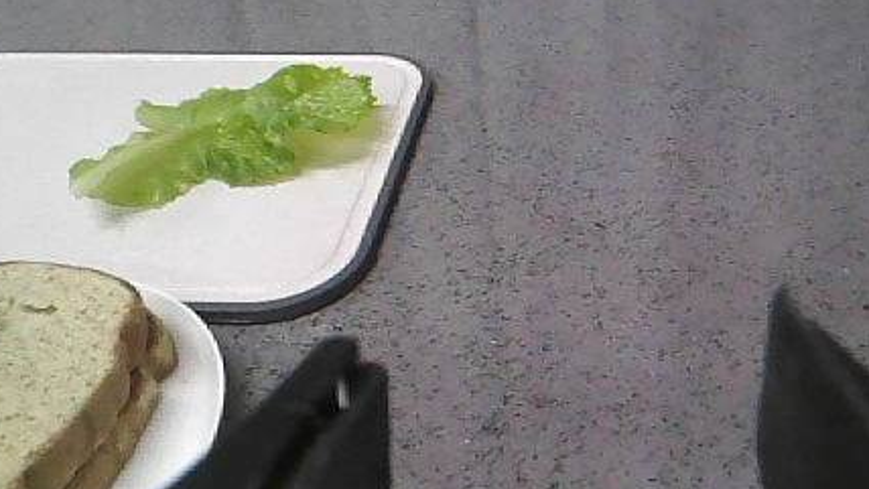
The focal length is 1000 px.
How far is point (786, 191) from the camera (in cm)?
49.8
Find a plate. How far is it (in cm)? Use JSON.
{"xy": [177, 437], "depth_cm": 36.1}
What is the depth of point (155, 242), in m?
0.471
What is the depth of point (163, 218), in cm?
48.7
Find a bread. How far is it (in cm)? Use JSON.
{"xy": [37, 364], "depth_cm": 34.8}
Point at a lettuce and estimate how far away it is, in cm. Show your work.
Location: (232, 136)
Edges: (70, 176), (373, 101)
Apparent span = √((373 − 70)² + (176 − 101)²) = 312 px
Real span ≈ 14.9 cm
Depth = focal length × real span ÷ apparent span = 1000 × 14.9 ÷ 312 = 47.8 cm
